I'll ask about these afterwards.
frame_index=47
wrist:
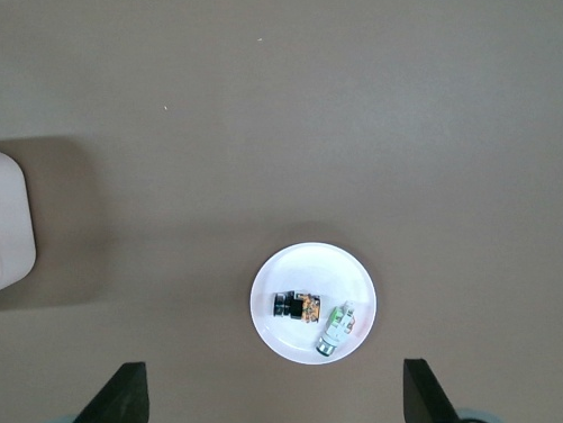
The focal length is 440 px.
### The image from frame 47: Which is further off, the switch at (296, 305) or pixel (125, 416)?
switch at (296, 305)

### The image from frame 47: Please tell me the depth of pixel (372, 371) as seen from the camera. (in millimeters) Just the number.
661

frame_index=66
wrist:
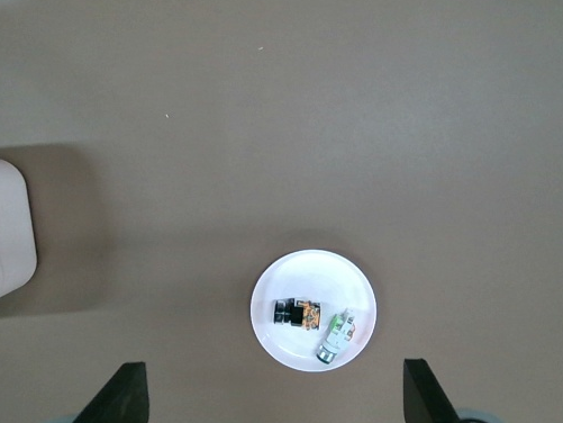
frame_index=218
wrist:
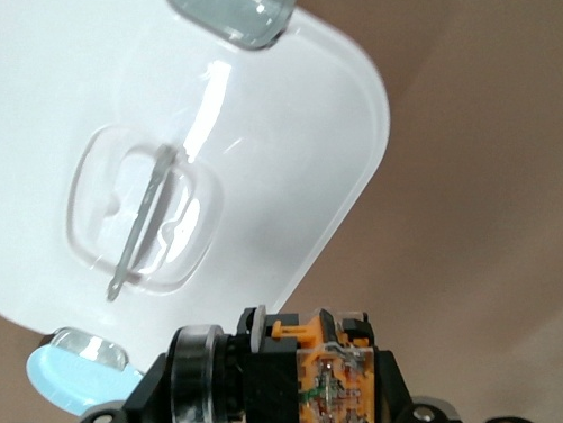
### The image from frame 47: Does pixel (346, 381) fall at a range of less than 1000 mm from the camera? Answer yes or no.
yes

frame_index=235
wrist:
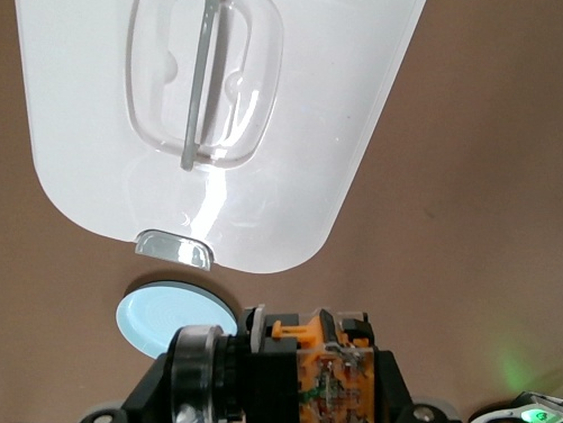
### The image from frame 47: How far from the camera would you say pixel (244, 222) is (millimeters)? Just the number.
652

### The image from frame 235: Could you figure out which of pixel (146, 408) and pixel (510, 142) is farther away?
pixel (510, 142)

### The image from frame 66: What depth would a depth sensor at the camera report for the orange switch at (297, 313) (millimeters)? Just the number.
632

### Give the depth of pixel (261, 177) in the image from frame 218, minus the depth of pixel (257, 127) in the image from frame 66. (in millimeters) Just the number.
-364

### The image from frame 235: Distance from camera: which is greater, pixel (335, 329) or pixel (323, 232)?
pixel (323, 232)

